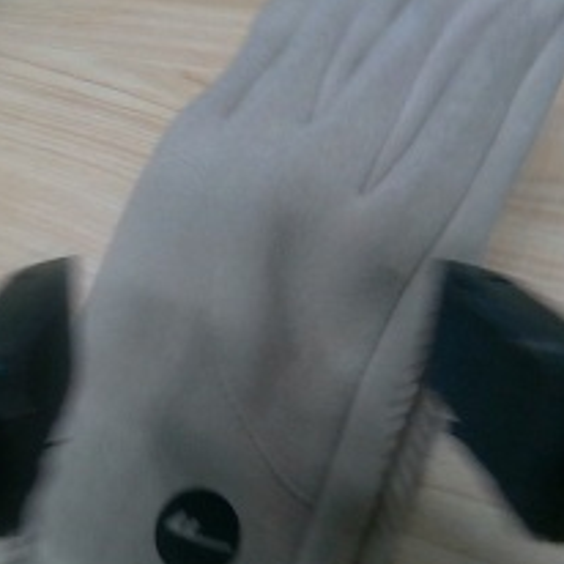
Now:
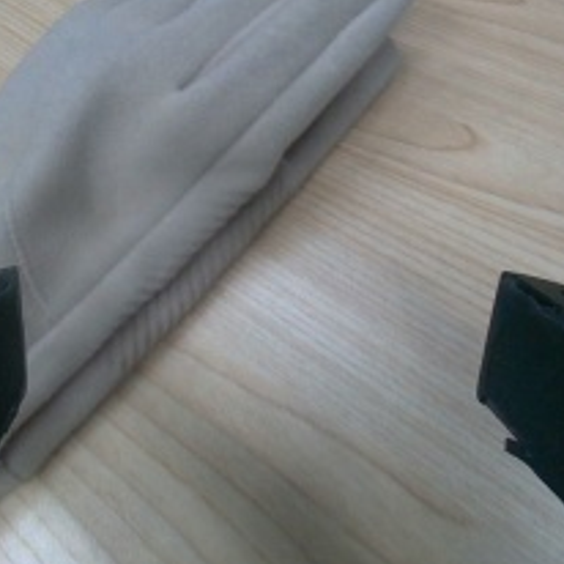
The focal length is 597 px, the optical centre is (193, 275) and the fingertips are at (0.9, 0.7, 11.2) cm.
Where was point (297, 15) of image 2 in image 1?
[472, 81]
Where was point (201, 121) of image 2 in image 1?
[401, 225]
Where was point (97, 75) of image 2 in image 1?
[264, 198]
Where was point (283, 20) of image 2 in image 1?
[460, 91]
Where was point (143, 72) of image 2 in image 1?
[314, 183]
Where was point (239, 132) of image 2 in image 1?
[442, 226]
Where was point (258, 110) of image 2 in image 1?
[459, 197]
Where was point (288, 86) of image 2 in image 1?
[484, 161]
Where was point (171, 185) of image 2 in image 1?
[381, 304]
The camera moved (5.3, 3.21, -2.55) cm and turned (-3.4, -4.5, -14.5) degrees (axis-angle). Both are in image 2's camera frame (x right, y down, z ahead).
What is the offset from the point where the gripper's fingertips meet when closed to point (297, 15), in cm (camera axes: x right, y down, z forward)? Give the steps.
Same point in image 1: (472, 81)
Lens distortion: small
Corrected for the turn = (472, 81) rotated by (3.4, 4.5, 14.5) degrees = (585, 120)
Disparity in x = 585 − 297 = 288 px
Pixels from centre = 585 − 193 = 392 px
Depth = (focal length × move right − pixels from centre × move ahead) / disparity = (597 × 5.3 − 392 × (-2.55)) / 288 = (3164.1 − (-999.6)) / 288 = 4163.7 / 288 = 14.5 cm
Right of the camera = (x − centre x) × depth / focal length = (297 − 193) × 14.5 / 597 = 2.5 cm
Down from the camera = (y − centre y) × depth / focal length = (15 − 275) × 14.5 / 597 = -6.3 cm
From the fingertips = (right, down, depth) − fingertips = (2.5, -6.3, 14.5) − (0.9, 0.7, 11.2) = (1.6, -7.0, 3.3) cm
Is that point where the fingertips would close? no
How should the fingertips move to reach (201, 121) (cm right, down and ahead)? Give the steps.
Same point in image 1: (401, 225)
Lens distortion: small
Corrected for the turn = (401, 225) rotated by (3.4, 4.5, 14.5) degrees = (466, 249)
Disparity in x = 466 − 201 = 265 px
Pixels from centre = 466 − 193 = 273 px
Depth = (focal length × move right − pixels from centre × move ahead) / disparity = (597 × 5.3 − 273 × (-2.55)) / 265 = (3164.1 − (-696.15)) / 265 = 3860.25 / 265 = 14.6 cm
Right of the camera = (x − centre x) × depth / focal length = (201 − 193) × 14.6 / 597 = 0.2 cm
Down from the camera = (y − centre y) × depth / focal length = (121 − 275) × 14.6 / 597 = -3.8 cm
From the fingertips = (right, down, depth) − fingertips = (0.2, -3.8, 14.6) − (0.9, 0.7, 11.2) = (-0.7, -4.5, 3.4) cm
Is that point where the fingertips would close? no
